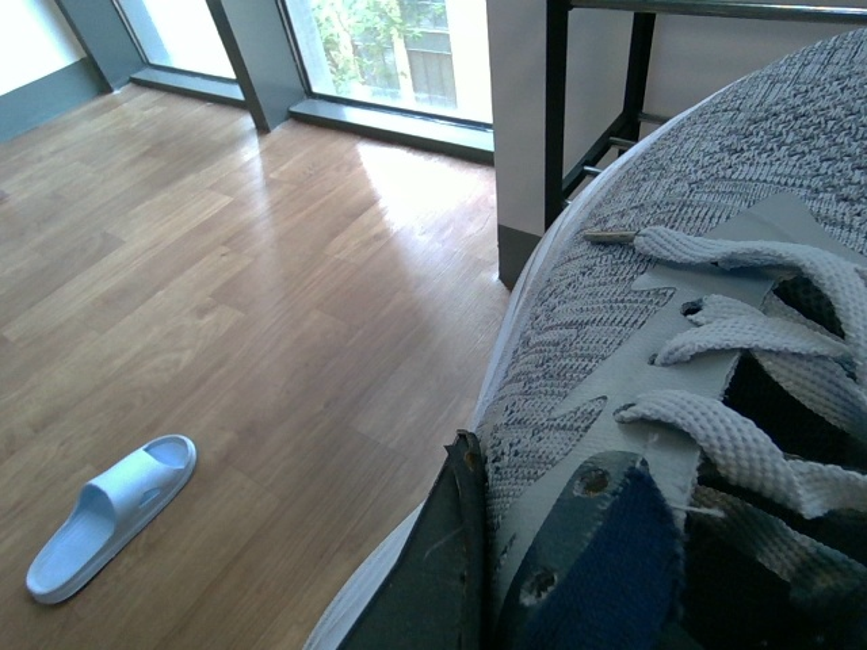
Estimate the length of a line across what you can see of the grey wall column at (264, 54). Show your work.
Actual size ~ 17.6 cm
Endpoints: (233, 67), (290, 45)
Size in pixels = sqrt((290 - 233)**2 + (67 - 45)**2) = 61 px
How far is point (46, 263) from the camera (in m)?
1.181
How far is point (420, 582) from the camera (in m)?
0.063
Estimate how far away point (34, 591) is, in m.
0.645
